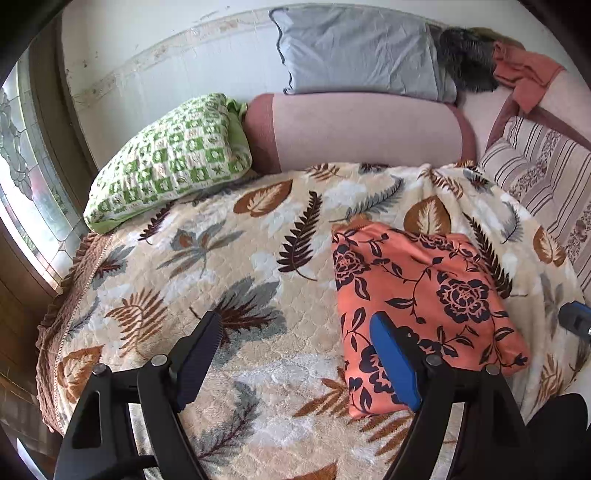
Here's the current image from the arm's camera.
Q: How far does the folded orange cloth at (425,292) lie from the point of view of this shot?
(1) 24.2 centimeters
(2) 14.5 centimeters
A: 1
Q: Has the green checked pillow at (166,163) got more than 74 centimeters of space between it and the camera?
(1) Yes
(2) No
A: 2
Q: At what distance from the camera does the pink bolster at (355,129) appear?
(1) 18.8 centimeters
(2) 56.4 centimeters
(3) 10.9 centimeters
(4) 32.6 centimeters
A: 2
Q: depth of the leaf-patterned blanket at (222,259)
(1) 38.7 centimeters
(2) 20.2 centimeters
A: 1
